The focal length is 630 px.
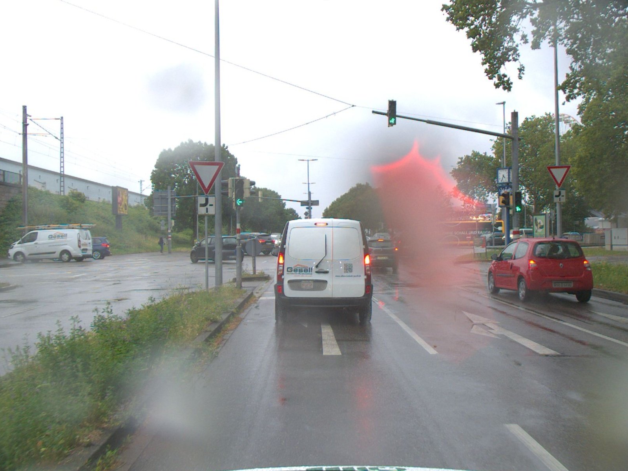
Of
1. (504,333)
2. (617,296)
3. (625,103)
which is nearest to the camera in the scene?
(504,333)

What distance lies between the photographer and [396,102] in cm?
2237

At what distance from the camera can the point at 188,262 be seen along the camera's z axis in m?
14.5

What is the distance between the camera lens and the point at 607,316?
11938mm

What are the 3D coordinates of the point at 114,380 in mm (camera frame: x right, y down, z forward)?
(-1554, 1074, 4958)

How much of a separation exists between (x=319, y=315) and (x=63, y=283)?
49.6ft

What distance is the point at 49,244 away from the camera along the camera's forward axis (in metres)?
39.1

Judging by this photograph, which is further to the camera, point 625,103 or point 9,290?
point 625,103

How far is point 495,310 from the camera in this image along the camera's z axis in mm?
13119

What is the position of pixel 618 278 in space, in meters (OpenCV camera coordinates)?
(8.22, 1.11, 17.00)

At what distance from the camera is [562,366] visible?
24.5 ft

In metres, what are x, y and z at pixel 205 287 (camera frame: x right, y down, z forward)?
(-2.41, 1.11, 14.20)

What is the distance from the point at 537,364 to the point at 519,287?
26.4 ft

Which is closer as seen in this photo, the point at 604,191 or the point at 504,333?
the point at 504,333

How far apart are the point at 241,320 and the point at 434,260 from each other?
26.2m

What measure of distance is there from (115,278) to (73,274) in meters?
3.65

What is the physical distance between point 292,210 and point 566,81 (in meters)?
12.4

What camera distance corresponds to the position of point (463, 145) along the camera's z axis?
22.5 m

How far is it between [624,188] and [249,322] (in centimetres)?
4116

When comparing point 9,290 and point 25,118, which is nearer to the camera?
point 9,290

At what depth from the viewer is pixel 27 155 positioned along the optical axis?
51.2m

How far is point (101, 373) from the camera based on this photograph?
4.80 m

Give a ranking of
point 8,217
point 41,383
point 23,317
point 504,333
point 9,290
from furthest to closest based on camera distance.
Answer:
point 8,217 > point 9,290 > point 23,317 > point 504,333 > point 41,383
